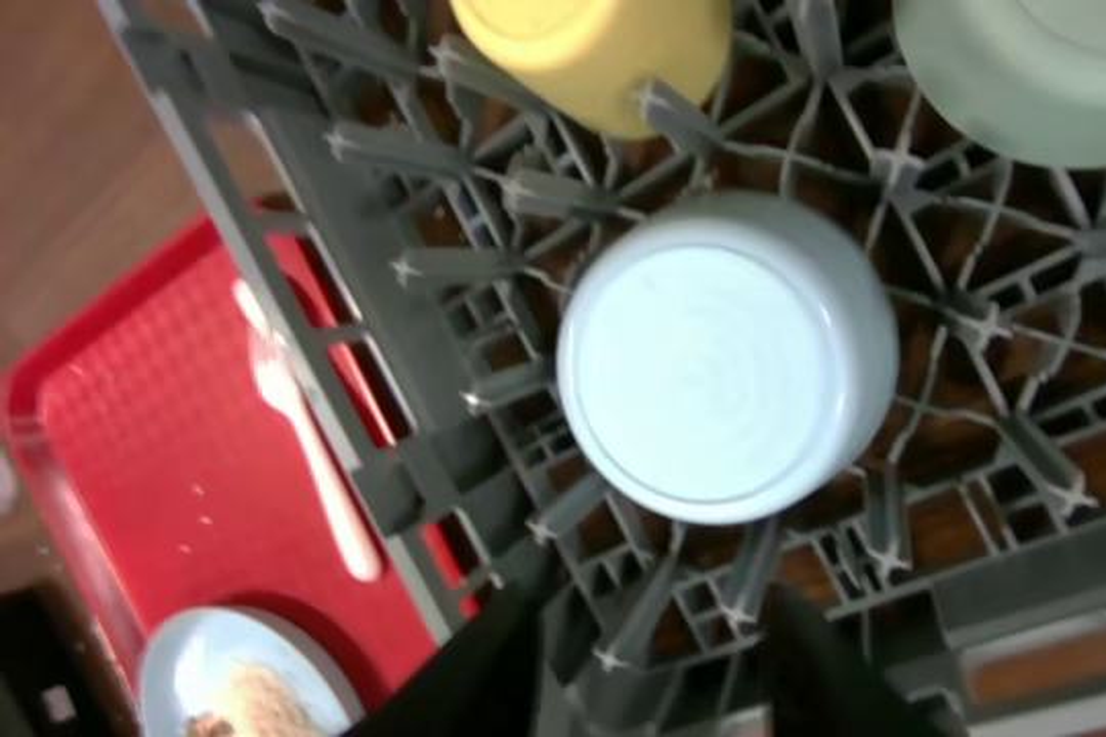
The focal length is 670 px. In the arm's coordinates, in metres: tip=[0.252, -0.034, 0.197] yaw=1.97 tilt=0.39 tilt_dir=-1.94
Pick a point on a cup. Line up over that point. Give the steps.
Cup: at (726, 359)
Going straight down, the gripper lands at: (756, 425)
Offset right in the image ≈ -0.010 m
Offset up in the image ≈ 0.020 m
Image right, in the arm's axes = (cos(yaw), sin(yaw)) = (cos(1.97), sin(1.97)) = (-0.389, 0.921)
Image up, in the arm's axes = (-sin(yaw), cos(yaw)) = (-0.921, -0.389)
Move = offset right × image right + offset up × image up = -0.010 × (-0.389, 0.921) + 0.020 × (-0.921, -0.389) = (-0.015, -0.017) m
Goal = tip + move = (0.252, -0.034) + (-0.015, -0.017) = (0.237, -0.051) m
Length of the move = √((-0.015)² + (-0.017)²) = 0.023 m
Lined up before the move (within 0.02 m)? 0.023 ≥ 0.02, so no
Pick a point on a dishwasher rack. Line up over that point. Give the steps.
Dishwasher rack: at (461, 195)
Going straight down, the gripper lands at: (756, 425)
Offset right in the image ≈ -0.151 m
Offset up in the image ≈ 0.079 m
Image right, in the arm's axes = (cos(yaw), sin(yaw)) = (cos(1.97), sin(1.97)) = (-0.389, 0.921)
Image up, in the arm's axes = (-sin(yaw), cos(yaw)) = (-0.921, -0.389)
Move = offset right × image right + offset up × image up = -0.151 × (-0.389, 0.921) + 0.079 × (-0.921, -0.389) = (-0.014, -0.170) m
Goal = tip + move = (0.252, -0.034) + (-0.014, -0.170) = (0.238, -0.204) m
Length of the move = √((-0.014)² + (-0.170)²) = 0.171 m
Lined up before the move (within 0.02 m)? 0.171 ≥ 0.02, so no
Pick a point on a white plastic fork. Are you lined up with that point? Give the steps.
White plastic fork: at (279, 389)
Going straight down, the gripper lands at: (756, 425)
Offset right in the image ≈ -0.274 m
Offset up in the image ≈ -0.022 m (as if seen from straight overhead; perspective puts the point's pixel above the landing spot)
Image right, in the arm's axes = (cos(yaw), sin(yaw)) = (cos(1.97), sin(1.97)) = (-0.389, 0.921)
Image up, in the arm's axes = (-sin(yaw), cos(yaw)) = (-0.921, -0.389)
Move = offset right × image right + offset up × image up = -0.274 × (-0.389, 0.921) + (-0.022) × (-0.921, -0.389) = (0.127, -0.244) m
Goal = tip + move = (0.252, -0.034) + (0.127, -0.244) = (0.379, -0.278) m
Length of the move = √(0.127² + (-0.244)²) = 0.275 m
Lined up (within 0.02 m)? 0.275 ≥ 0.02, so no
